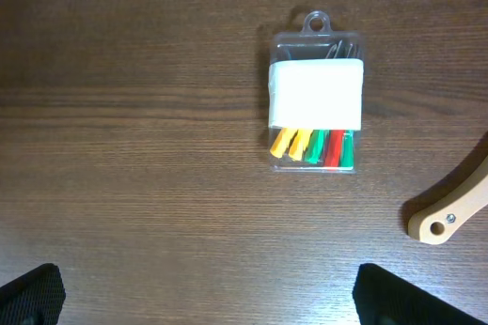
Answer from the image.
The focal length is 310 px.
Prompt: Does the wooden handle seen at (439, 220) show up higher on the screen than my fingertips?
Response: Yes.

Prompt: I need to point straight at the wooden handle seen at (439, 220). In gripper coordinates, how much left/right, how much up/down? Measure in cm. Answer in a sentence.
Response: It's 18.7 cm to the right and 6.7 cm down.

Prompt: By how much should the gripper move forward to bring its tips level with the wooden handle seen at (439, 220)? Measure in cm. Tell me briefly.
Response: 13.1 cm along the approach axis.

